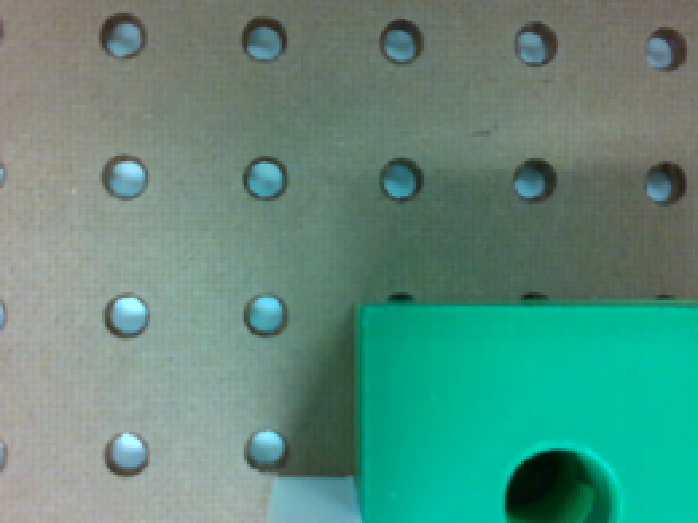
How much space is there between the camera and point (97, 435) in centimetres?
14.8

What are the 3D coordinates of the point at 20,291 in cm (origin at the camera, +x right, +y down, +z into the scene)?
(-5.8, 0.5, 14.7)

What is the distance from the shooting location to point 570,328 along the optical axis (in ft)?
0.401

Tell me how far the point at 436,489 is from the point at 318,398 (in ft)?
0.118

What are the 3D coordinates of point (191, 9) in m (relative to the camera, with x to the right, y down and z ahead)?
(-0.028, -0.045, 0.150)

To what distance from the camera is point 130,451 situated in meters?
0.148

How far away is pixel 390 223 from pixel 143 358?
0.051 m

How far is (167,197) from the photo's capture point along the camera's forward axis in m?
0.149

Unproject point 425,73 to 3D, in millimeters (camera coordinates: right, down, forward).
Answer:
(14, -35, 153)

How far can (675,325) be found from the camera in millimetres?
123

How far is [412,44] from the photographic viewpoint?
0.155 meters

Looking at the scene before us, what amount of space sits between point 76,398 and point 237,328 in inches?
1.22

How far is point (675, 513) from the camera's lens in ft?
0.402

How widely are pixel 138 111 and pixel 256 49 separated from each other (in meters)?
0.024

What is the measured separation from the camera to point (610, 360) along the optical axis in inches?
4.82

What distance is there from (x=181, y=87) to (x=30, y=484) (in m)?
0.076

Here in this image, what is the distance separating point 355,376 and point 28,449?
6.0 centimetres

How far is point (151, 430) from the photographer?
14.8cm
